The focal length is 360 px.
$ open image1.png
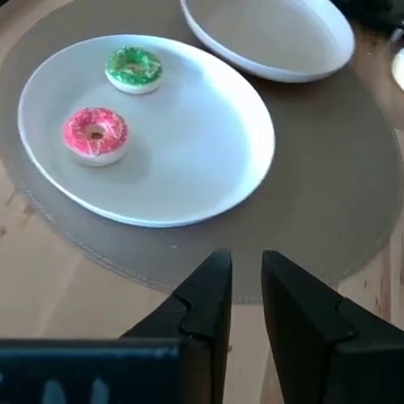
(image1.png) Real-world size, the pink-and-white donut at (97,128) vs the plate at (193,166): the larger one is the plate.
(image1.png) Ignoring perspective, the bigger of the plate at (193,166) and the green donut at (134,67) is the plate.
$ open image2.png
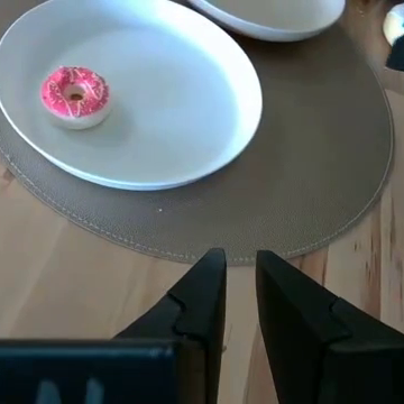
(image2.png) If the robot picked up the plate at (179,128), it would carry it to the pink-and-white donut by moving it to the left in the frame.
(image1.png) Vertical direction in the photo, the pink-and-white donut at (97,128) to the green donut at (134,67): up.
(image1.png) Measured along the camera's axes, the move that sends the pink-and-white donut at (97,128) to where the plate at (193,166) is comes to 0.07 m to the right, 0.03 m down and 0.02 m forward.
